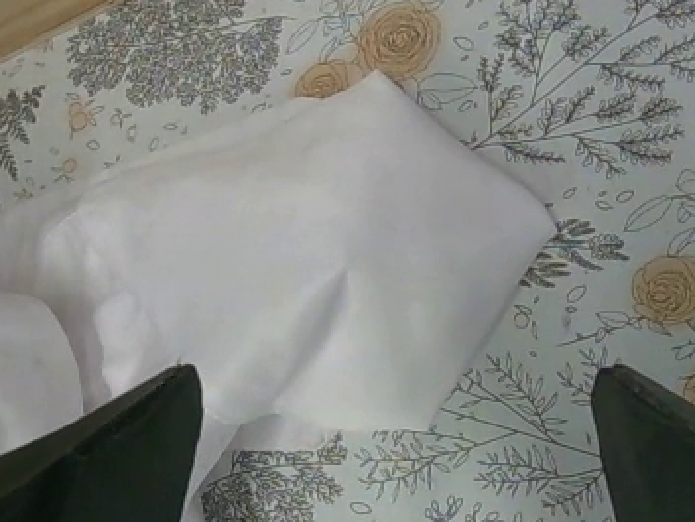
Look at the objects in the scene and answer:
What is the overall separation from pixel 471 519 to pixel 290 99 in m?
0.20

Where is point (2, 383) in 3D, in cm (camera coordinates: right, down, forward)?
(-12.9, 4.6, 29.5)

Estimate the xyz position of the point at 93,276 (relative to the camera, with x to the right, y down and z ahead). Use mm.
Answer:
(-107, 7, 333)

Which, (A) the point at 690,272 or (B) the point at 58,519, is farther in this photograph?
(A) the point at 690,272

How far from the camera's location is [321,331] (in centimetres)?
29.9

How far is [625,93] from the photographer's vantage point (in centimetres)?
29.9

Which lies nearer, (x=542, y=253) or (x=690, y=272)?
(x=690, y=272)

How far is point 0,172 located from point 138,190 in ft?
0.45

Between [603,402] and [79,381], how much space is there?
0.23 metres

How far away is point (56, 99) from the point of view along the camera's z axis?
42.4cm

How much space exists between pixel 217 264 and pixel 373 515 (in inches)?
4.66

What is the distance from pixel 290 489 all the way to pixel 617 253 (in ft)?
0.54

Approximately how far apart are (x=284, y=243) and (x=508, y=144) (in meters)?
0.10

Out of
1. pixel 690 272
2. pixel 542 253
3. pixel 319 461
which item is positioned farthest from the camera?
pixel 319 461

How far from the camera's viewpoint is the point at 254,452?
0.34 metres

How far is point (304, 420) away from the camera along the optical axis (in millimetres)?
320

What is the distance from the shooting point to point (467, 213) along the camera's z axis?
12.07 inches

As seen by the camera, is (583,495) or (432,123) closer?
(583,495)

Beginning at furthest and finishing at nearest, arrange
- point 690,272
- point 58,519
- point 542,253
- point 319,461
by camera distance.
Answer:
point 319,461
point 542,253
point 690,272
point 58,519

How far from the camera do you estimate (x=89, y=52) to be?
42.1 centimetres

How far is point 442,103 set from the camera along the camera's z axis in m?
0.33

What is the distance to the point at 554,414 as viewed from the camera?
28.6 cm

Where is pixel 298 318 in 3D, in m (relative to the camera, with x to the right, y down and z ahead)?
(-0.018, 0.022, 0.294)
